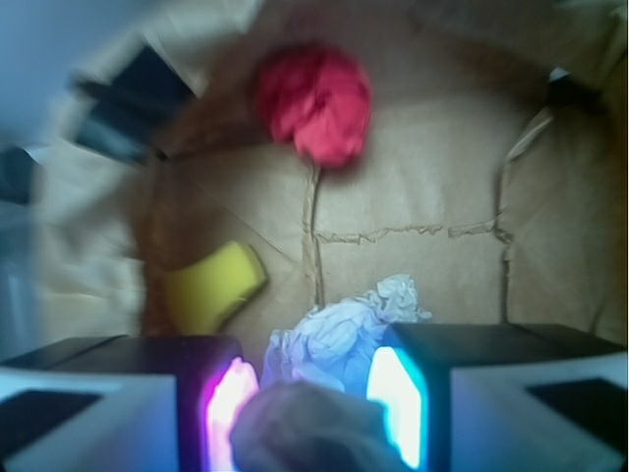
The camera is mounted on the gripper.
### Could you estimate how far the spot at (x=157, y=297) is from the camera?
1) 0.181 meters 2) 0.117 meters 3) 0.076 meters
1) 0.181 meters

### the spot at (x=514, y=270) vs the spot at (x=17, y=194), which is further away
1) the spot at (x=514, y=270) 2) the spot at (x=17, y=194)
2) the spot at (x=17, y=194)

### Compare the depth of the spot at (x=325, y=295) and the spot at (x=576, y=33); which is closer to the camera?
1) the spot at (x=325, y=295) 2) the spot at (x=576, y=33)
2) the spot at (x=576, y=33)

